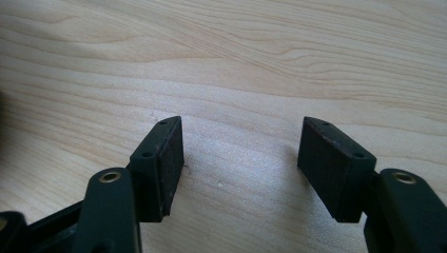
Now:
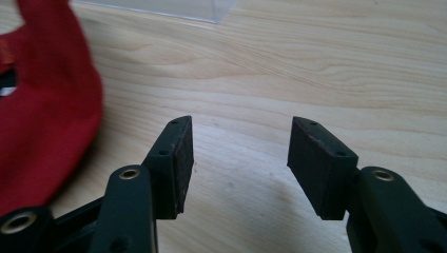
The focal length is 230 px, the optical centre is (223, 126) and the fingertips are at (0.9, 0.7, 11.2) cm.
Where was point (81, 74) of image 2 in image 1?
out of view
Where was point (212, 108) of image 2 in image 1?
[151, 98]
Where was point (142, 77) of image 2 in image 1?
[63, 58]
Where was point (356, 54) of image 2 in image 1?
[320, 36]
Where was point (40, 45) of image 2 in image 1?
out of view
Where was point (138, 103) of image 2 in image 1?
[55, 93]
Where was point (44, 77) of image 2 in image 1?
out of view
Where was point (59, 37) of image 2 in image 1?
out of view
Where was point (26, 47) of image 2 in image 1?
out of view
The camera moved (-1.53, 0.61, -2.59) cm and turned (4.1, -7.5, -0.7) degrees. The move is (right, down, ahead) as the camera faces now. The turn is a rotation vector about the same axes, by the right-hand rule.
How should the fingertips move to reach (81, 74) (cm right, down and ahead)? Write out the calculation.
Same point in image 1: out of view, so can't triangulate
Depth ≈ 15.9 cm
Right of the camera = (x − centre x) × depth / focal length = (81 − 223) × 15.9 / 230 = -9.8 cm
Down from the camera = (y − centre y) × depth / focal length = (74 − 126) × 15.9 / 230 = -3.6 cm
Offset = (right, down, depth) − fingertips = (-9.8, -3.6, 15.9) − (0.9, 0.7, 11.2) = (-10.7, -4.3, 4.7) cm
Between the fingers? no
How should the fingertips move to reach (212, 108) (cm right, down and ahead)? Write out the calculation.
Same point in image 1: (151, 98)
Lens distortion: small
Without the rotation = (151, 98) rotated by (-4.1, 7.5, 0.7) degrees = (184, 115)
Parallax in x = 184 − 212 = -28 px
Pixels from centre = 184 − 223 = -39 px
Depth = (focal length × move right − pixels from centre × move ahead) / parallax = (230 × (-1.53) − (-39) × (-2.59)) / (-28) = (-351.9 − 101.01) / (-28) = -452.91 / (-28) = 16.2 cm
Right of the camera = (x − centre x) × depth / focal length = (212 − 223) × 16.2 / 230 = -0.8 cm
Down from the camera = (y − centre y) × depth / focal length = (108 − 126) × 16.2 / 230 = -1.3 cm
Offset = (right, down, depth) − fingertips = (-0.8, -1.3, 16.2) − (0.9, 0.7, 11.2) = (-1.7, -2.0, 5.0) cm
Between the fingers? no
